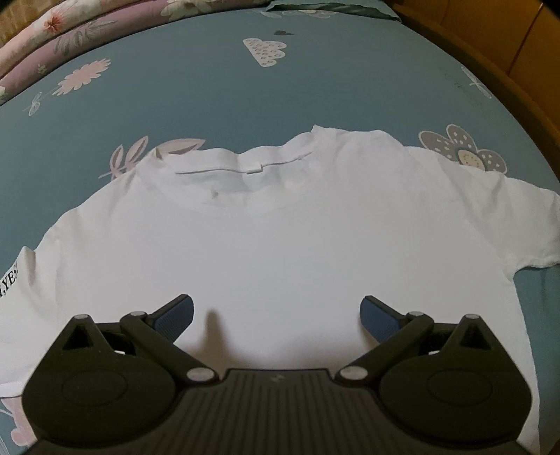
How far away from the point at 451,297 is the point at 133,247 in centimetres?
26.9

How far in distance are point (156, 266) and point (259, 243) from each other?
0.08m

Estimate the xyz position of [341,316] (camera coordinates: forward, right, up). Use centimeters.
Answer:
(17.6, 4.9, -5.4)

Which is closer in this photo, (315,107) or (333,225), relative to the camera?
(333,225)

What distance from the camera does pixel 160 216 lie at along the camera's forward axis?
21.0cm

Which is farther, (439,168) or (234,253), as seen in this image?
(439,168)

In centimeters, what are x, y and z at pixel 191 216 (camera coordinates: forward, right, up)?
(21.0, -6.7, 1.9)

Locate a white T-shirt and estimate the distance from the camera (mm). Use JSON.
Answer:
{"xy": [280, 241], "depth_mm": 201}

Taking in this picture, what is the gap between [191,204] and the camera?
215 mm

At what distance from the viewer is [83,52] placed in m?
0.45

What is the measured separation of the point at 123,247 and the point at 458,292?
288 millimetres

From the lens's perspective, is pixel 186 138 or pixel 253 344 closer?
pixel 253 344

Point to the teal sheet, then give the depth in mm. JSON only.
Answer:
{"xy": [210, 87], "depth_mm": 301}

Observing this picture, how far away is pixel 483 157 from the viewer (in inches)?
10.47

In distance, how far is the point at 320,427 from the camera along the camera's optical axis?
41 mm

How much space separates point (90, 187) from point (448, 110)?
0.50 metres

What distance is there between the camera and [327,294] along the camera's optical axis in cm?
18.4

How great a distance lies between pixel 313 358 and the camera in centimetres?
16.4

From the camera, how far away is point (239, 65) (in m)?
0.33
